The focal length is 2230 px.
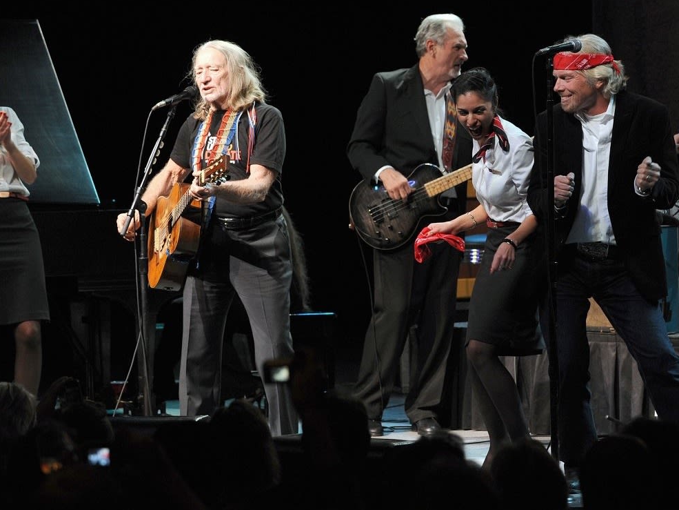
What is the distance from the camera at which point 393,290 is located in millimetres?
11896

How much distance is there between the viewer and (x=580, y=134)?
9029 millimetres

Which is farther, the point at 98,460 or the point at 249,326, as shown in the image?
the point at 249,326

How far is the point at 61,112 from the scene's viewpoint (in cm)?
1498

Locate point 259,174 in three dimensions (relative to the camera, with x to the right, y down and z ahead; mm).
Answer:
(-358, -361, 9973)

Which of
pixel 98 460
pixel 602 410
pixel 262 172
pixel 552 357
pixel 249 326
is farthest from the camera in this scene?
pixel 249 326

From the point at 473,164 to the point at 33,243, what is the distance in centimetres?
322

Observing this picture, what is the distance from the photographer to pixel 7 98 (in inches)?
595

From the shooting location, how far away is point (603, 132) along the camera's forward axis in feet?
29.5

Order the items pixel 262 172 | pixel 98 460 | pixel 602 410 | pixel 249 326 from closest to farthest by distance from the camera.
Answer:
pixel 98 460 < pixel 262 172 < pixel 602 410 < pixel 249 326

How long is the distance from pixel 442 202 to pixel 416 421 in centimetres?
123

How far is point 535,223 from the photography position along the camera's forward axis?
895cm

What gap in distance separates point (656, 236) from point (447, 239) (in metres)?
1.38

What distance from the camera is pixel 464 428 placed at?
12.7 m

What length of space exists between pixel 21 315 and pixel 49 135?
11.5 feet

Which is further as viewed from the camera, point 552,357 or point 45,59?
point 45,59

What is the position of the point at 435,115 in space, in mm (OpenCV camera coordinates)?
(526, -764, 12234)

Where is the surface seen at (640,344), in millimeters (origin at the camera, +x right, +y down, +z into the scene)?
(1202, 358, 8931)

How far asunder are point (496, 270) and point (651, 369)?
740mm

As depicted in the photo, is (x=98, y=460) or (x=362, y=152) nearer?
(x=98, y=460)

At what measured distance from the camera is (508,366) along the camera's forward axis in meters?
12.8

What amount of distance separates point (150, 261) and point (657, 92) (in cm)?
650

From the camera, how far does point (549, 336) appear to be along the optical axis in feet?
28.6
